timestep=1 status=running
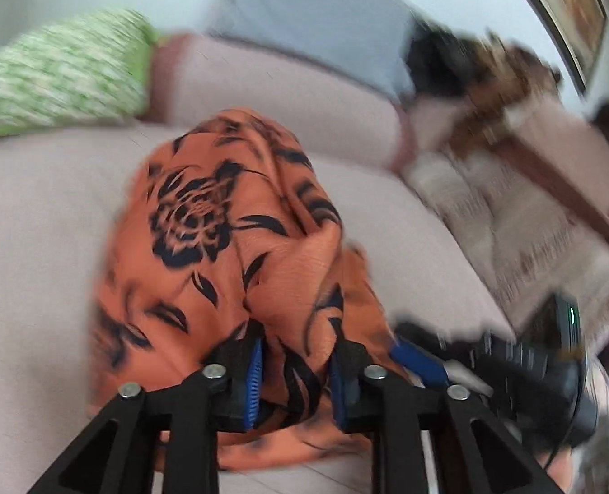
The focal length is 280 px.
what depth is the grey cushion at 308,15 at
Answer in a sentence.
Along the camera's viewing axis, the grey cushion at 308,15 is 562 millimetres out.
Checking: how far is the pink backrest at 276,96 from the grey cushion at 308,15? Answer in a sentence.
The grey cushion at 308,15 lies at a distance from the pink backrest at 276,96 of about 292 millimetres.
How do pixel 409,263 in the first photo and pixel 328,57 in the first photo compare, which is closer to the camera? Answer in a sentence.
Of pixel 409,263 in the first photo and pixel 328,57 in the first photo, the one in front from the camera's view is pixel 409,263 in the first photo.
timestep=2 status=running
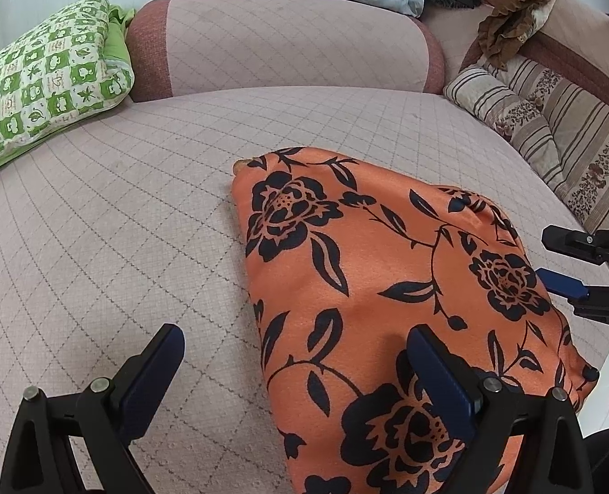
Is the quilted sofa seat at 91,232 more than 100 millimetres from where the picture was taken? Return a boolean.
true
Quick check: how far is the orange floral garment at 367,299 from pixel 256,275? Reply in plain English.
Straight-line distance, the orange floral garment at 367,299 to pixel 256,275: 69 millimetres.
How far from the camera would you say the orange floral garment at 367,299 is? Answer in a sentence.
Along the camera's viewing axis, the orange floral garment at 367,299 is 137 millimetres out.
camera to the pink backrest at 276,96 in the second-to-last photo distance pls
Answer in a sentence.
The camera sees the pink backrest at 276,96 in the second-to-last photo at a depth of 582 millimetres.
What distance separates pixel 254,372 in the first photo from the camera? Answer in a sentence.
The camera is separated from pixel 254,372 in the first photo by 79 millimetres.
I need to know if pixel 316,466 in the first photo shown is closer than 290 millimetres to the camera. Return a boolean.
true
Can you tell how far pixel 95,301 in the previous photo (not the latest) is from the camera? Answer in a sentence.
From the lens, pixel 95,301 in the previous photo (not the latest) is about 203 millimetres away.
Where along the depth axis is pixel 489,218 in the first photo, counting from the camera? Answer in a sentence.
The distance between the lens and pixel 489,218 in the first photo is 591 millimetres.
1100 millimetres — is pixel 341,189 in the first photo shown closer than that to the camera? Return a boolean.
true
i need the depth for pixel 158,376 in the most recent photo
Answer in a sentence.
The camera is separated from pixel 158,376 in the most recent photo by 81 millimetres.
